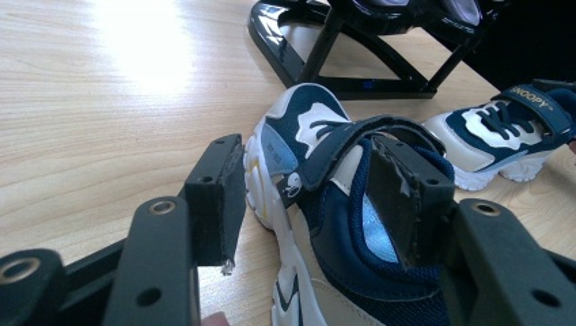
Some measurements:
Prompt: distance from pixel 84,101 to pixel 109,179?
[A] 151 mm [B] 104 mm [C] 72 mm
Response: C

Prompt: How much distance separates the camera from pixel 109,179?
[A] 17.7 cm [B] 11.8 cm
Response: A

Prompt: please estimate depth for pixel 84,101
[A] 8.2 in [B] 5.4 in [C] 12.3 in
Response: A

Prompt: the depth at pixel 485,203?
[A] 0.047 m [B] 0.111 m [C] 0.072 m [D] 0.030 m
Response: C

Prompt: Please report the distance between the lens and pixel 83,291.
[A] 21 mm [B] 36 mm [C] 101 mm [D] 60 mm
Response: D

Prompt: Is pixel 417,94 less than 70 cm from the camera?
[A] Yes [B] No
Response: A

